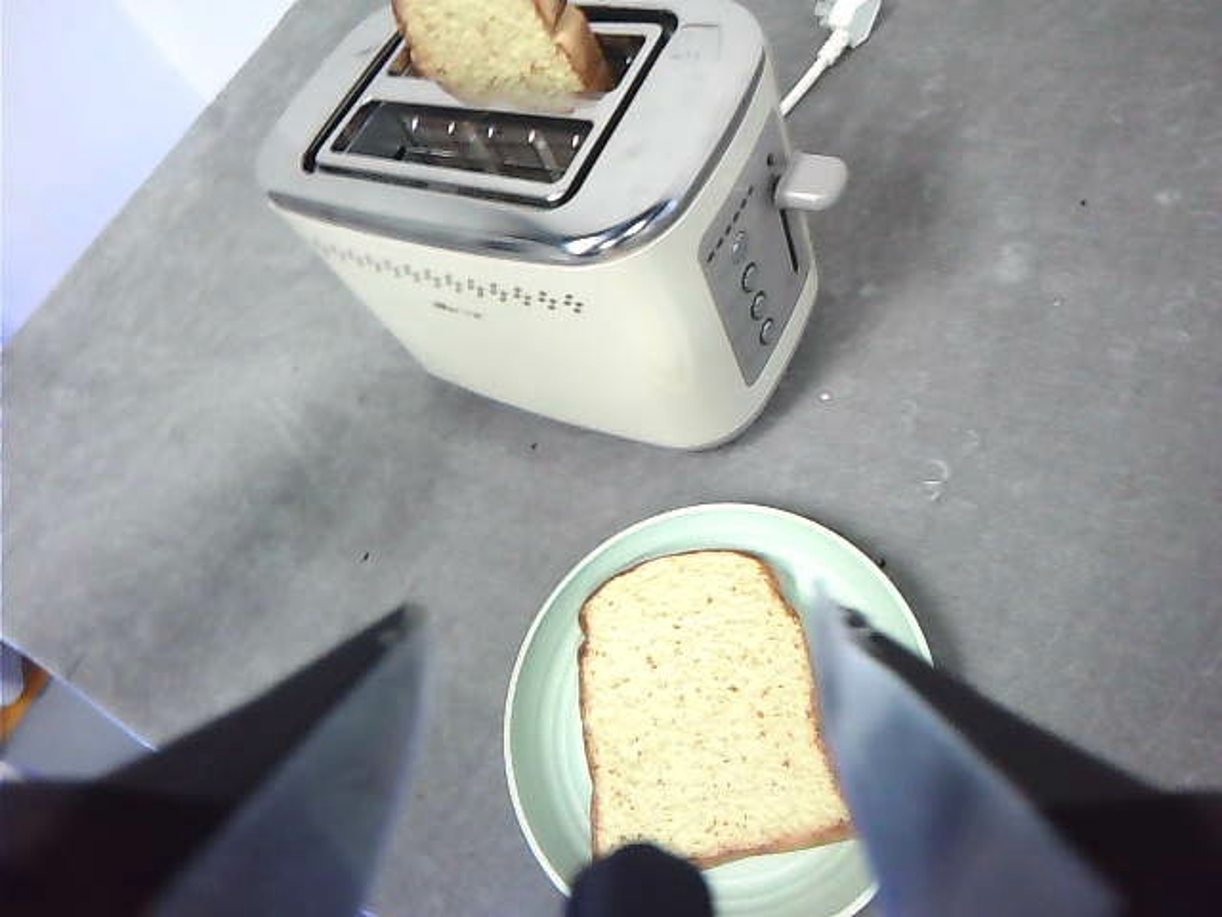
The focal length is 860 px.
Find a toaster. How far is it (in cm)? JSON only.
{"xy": [592, 258], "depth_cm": 34.4}
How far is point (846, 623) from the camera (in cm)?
12.0
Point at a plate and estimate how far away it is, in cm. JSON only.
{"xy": [825, 879], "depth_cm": 35.4}
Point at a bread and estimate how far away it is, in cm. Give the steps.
Pixel: (711, 768)
Edge pixels: (666, 556), (726, 859)
Span in the image = √((726 - 666)² + (859 - 556)²) = 309 px
True span ≈ 14.4 cm
Distance = focal length · true span / span in the image = 860 · 14.4 / 309 = 40.1 cm
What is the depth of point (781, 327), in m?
0.45
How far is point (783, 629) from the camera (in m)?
0.40
